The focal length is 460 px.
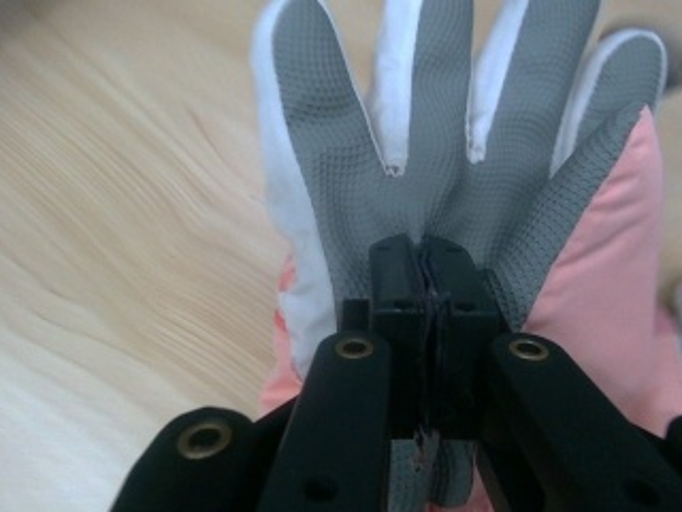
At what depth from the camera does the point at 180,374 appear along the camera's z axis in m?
0.17

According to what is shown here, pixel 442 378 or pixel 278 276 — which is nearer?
pixel 442 378

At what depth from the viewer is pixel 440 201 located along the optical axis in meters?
0.13

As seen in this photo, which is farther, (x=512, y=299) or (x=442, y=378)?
(x=512, y=299)

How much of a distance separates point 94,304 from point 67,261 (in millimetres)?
24

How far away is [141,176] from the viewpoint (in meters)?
0.21

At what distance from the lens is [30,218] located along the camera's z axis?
0.20 m

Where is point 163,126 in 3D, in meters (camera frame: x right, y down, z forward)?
(-0.082, -0.060, 0.220)

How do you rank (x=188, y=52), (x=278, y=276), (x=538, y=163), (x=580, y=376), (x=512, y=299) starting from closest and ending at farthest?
(x=580, y=376) → (x=512, y=299) → (x=538, y=163) → (x=278, y=276) → (x=188, y=52)

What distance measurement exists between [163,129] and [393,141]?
13.2 cm

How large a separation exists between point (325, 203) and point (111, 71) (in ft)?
0.58

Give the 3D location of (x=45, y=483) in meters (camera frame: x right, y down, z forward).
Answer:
(-0.099, 0.077, 0.162)

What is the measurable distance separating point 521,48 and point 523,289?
7.4cm

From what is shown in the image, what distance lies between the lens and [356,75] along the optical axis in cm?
22.8

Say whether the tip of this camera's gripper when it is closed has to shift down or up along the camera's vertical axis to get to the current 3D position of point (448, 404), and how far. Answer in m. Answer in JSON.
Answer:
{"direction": "down", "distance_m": 0.019}

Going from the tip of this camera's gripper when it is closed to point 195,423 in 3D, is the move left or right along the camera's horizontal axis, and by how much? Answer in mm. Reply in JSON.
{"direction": "left", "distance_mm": 34}

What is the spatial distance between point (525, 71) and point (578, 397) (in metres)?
0.11

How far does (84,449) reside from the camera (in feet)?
0.54

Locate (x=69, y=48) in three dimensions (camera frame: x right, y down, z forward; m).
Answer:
(-0.138, -0.106, 0.242)

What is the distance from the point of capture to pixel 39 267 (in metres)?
0.19

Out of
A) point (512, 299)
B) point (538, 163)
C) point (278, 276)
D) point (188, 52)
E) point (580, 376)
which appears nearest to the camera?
point (580, 376)

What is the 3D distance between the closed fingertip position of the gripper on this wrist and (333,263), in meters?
0.02

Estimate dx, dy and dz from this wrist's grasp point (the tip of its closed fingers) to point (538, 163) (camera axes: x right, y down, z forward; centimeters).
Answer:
(4.3, -3.4, 2.3)

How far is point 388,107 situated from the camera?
0.453 feet

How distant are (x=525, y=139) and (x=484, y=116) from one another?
0.045 ft

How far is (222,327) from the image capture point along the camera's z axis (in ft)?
0.59

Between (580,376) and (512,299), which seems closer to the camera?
(580,376)
